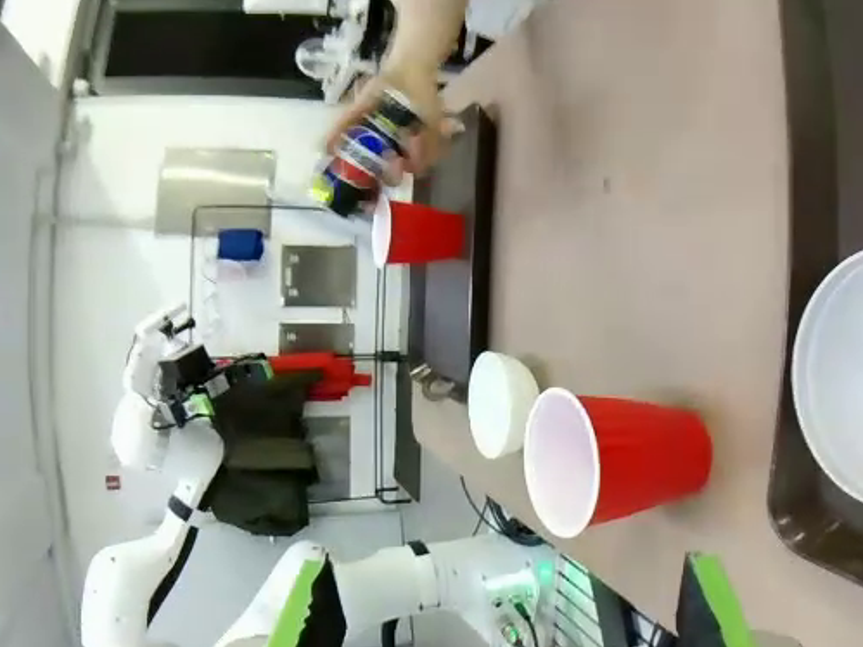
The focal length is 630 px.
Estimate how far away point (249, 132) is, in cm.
337.4
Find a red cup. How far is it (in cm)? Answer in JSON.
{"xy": [606, 459], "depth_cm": 36.5}
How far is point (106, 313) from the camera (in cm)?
317.9
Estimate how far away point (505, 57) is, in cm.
71.1
